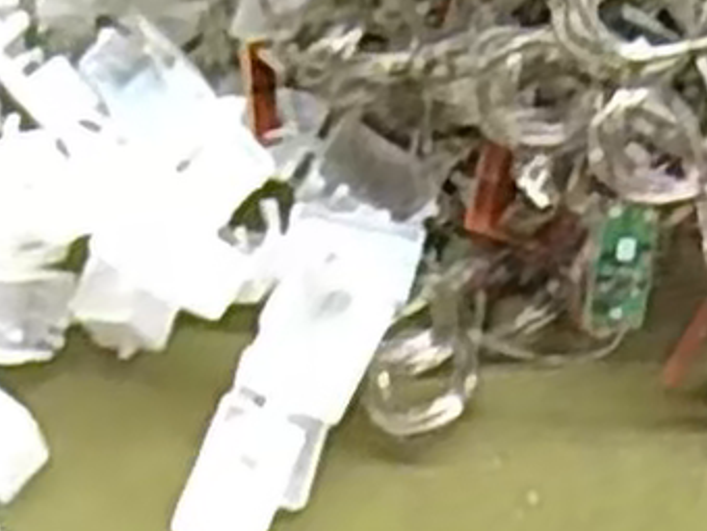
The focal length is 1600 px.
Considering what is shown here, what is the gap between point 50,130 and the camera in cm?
32.5

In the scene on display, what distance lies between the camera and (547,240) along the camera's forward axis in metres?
0.32

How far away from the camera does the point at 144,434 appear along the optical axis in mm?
315

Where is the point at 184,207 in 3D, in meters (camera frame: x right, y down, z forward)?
(-0.033, -0.011, 0.314)

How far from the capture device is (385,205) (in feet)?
1.10

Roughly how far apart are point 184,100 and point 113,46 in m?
0.02

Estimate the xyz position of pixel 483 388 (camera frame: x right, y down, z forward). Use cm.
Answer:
(2.6, 2.4, 31.6)

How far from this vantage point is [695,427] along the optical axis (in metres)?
0.31

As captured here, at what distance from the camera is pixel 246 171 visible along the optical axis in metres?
0.32

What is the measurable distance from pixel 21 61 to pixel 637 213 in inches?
5.17

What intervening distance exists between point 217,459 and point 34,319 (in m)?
0.05

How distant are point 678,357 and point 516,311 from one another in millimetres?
33

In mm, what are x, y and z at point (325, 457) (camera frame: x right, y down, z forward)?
(-5, 36, 309)

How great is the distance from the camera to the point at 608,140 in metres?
0.27

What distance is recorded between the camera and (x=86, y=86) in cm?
33.2

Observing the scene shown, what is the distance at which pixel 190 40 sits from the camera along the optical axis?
343 millimetres
